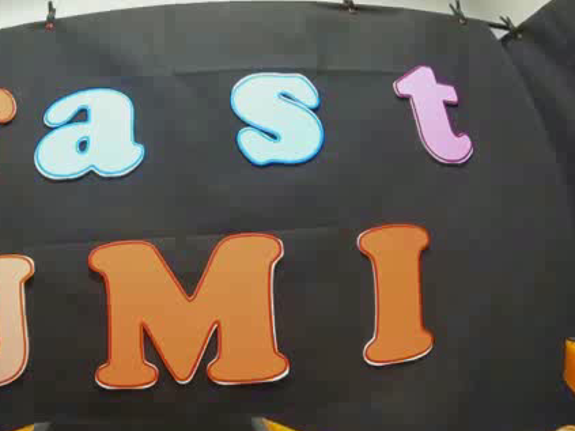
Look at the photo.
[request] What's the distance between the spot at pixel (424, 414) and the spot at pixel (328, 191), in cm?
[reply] 50.6
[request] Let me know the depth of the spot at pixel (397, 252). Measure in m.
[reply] 0.797
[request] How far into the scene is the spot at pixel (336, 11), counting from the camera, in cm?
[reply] 101.7
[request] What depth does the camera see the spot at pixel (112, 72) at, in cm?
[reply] 89.5
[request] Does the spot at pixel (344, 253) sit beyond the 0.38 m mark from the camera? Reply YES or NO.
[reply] YES
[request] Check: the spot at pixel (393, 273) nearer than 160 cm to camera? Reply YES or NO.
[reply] YES
